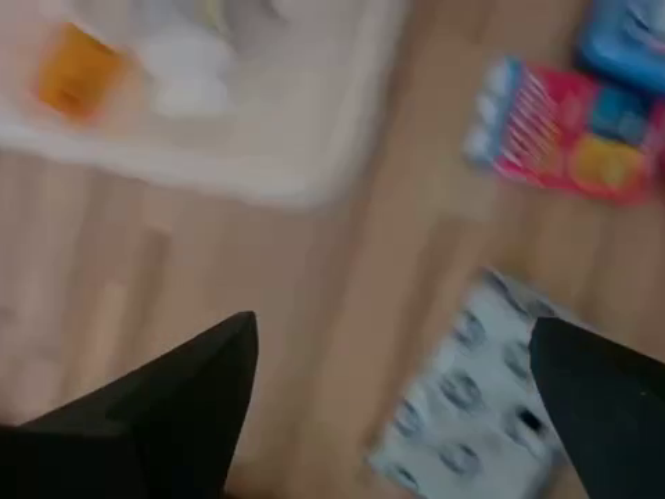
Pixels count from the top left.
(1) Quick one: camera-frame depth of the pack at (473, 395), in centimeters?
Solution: I'd say 37.2 cm.
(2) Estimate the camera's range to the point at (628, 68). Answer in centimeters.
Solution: The point at (628, 68) sits about 32.5 cm away.
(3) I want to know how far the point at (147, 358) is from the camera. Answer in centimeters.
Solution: 42.3 cm from the camera.
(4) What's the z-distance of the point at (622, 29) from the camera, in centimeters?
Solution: I'd estimate 31.4 cm.
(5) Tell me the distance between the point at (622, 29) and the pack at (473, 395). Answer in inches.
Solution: I'd say 11.9 in.
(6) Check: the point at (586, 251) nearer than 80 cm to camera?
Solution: Yes
